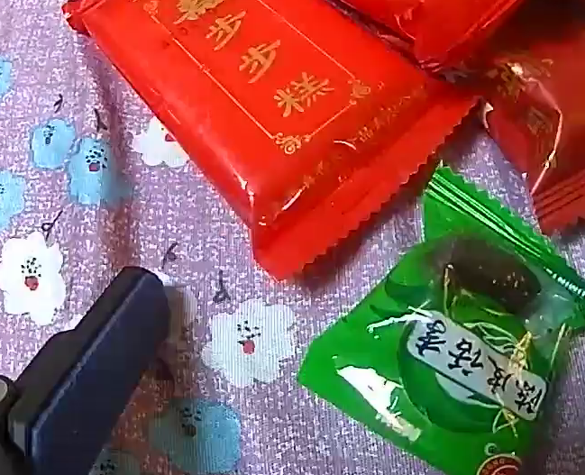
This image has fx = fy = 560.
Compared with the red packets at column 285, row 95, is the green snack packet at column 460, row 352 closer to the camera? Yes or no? yes
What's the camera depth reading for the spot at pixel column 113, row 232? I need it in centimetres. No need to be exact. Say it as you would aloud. thirteen centimetres
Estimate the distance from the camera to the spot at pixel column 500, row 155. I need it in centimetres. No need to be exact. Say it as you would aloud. twelve centimetres
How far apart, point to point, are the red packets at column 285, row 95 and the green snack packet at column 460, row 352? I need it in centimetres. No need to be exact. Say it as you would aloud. seven centimetres
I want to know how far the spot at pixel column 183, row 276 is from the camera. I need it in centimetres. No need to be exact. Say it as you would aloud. twelve centimetres
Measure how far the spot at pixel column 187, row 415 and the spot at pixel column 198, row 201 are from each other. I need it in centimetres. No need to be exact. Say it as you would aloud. five centimetres
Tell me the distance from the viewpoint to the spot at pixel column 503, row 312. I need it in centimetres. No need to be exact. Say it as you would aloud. ten centimetres
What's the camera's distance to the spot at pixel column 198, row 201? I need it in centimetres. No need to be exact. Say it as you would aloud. thirteen centimetres
